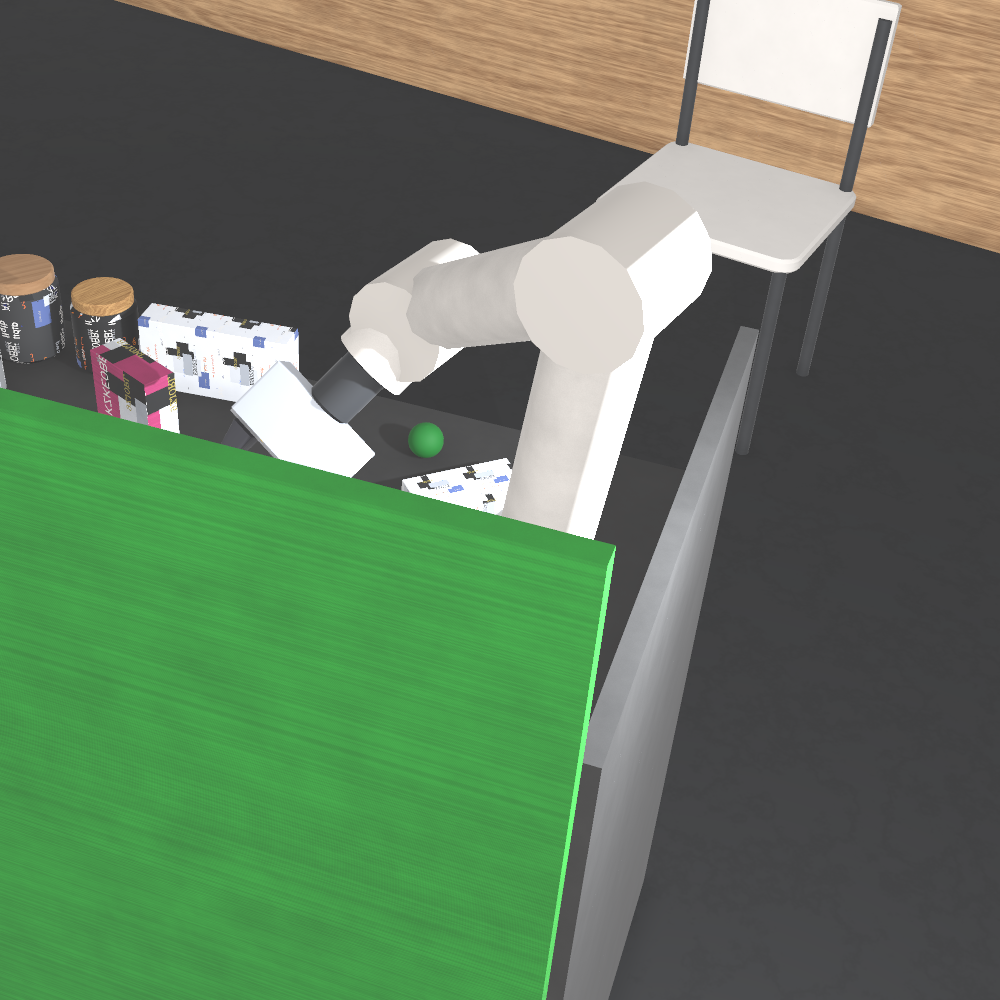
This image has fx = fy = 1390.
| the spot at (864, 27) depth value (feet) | 9 |
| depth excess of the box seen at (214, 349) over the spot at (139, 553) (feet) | 2 |
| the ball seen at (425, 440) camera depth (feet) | 5 |
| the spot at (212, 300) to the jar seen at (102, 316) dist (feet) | 6 |
